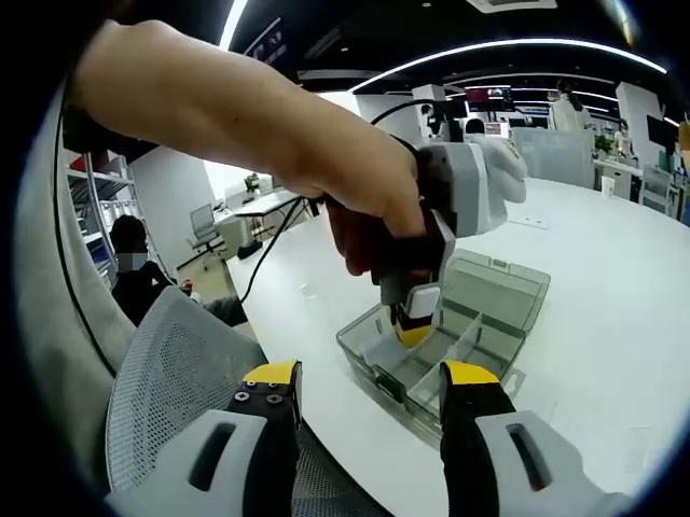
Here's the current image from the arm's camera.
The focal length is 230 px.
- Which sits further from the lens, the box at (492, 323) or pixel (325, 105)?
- the box at (492, 323)
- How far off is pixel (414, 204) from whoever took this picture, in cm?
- 12.5 centimetres
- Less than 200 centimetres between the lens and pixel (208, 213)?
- nope
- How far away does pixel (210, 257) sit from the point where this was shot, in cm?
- 350.9 centimetres
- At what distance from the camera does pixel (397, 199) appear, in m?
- 0.120 metres
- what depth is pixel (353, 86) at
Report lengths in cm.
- 404.9 centimetres
